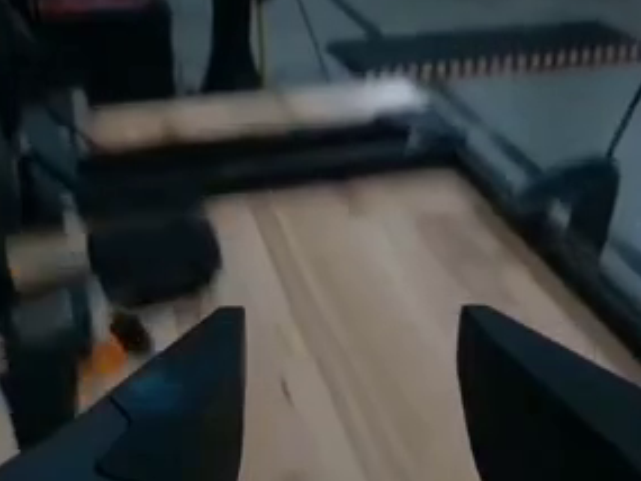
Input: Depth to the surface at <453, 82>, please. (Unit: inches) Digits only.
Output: 113.7
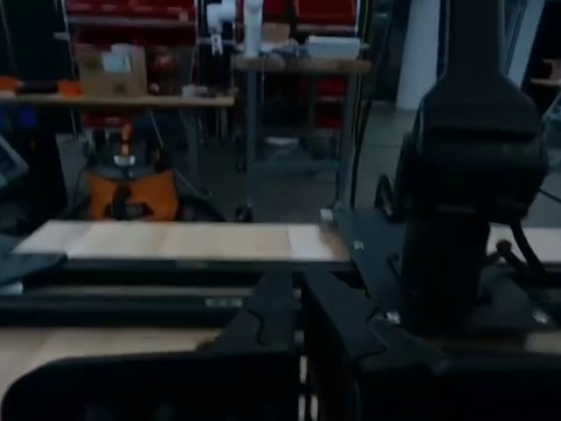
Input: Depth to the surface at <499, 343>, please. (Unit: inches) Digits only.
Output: 10.4
